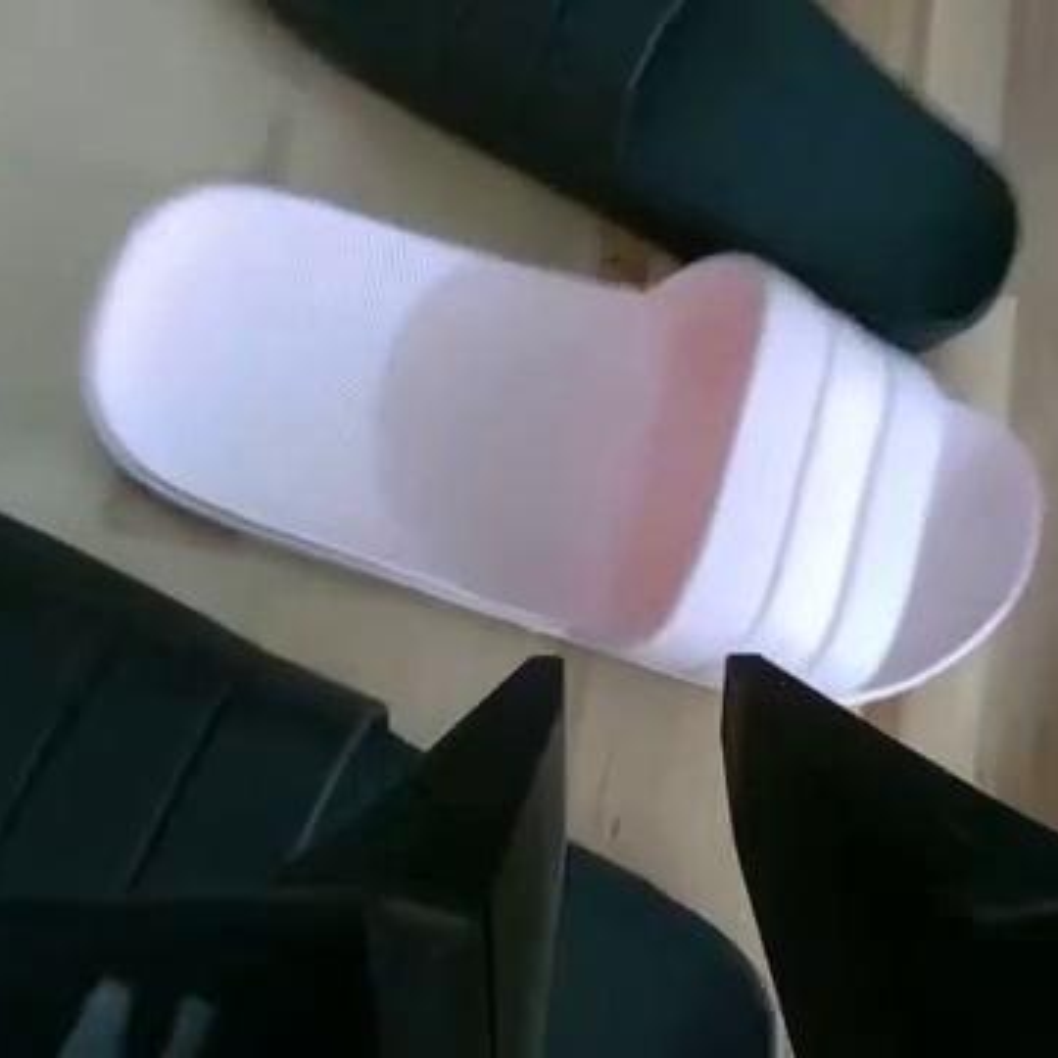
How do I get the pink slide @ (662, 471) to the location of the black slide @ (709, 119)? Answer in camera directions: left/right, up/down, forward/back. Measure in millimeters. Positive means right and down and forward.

16, -94, 32

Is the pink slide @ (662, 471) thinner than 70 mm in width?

No

